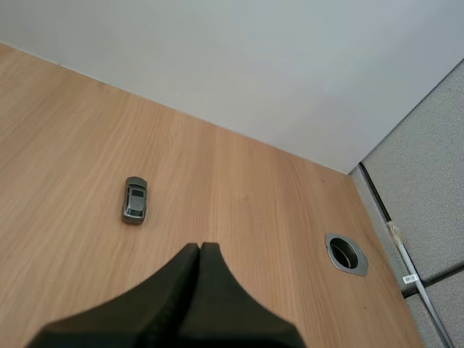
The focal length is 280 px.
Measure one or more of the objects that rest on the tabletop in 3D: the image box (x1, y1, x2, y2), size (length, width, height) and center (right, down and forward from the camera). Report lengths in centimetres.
1. gray toy car: [122, 177, 148, 224], [6.3, 2.5, 2.3], [-11.9, 3.1, 34.3] cm

